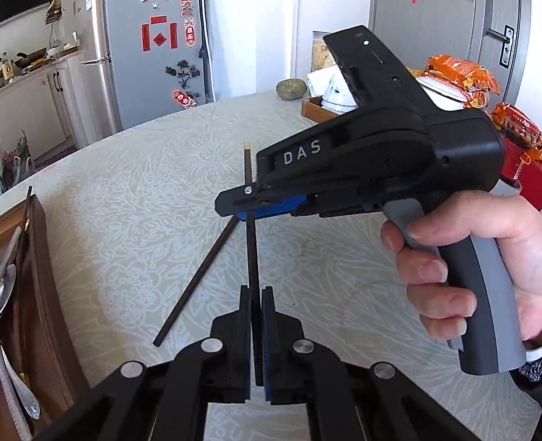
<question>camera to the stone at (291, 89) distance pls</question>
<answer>46.6 cm</answer>
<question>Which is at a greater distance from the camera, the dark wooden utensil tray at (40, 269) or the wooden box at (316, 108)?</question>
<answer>the wooden box</answer>
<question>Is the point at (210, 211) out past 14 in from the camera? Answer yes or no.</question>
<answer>no</answer>
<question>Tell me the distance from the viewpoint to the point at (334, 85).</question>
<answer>38.9 cm</answer>
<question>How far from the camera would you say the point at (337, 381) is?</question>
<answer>6.2 cm</answer>
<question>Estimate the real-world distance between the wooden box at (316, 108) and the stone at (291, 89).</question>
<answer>10.8 cm</answer>
